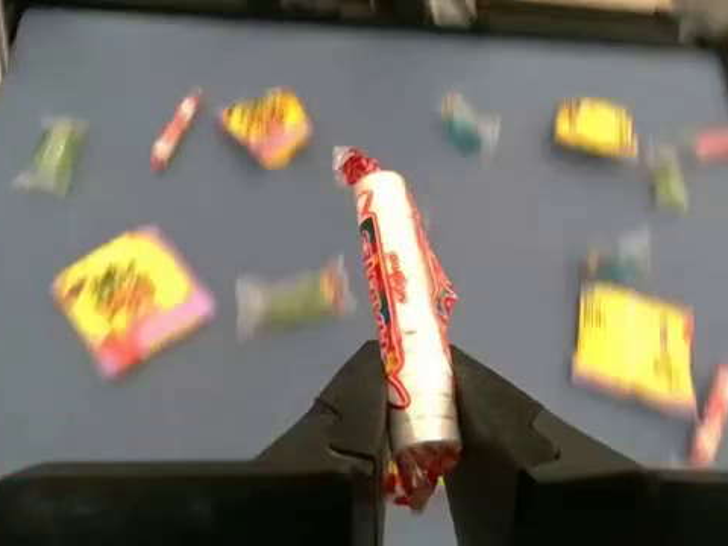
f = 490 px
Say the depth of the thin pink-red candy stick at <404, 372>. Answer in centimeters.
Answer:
8.4 centimeters
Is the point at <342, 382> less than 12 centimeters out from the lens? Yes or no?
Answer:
yes
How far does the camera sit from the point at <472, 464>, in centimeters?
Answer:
7.6 centimeters
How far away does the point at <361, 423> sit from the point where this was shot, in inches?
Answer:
2.7 inches
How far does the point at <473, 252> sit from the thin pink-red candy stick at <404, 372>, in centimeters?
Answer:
30.4 centimeters
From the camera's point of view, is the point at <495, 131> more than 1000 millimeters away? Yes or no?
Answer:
no
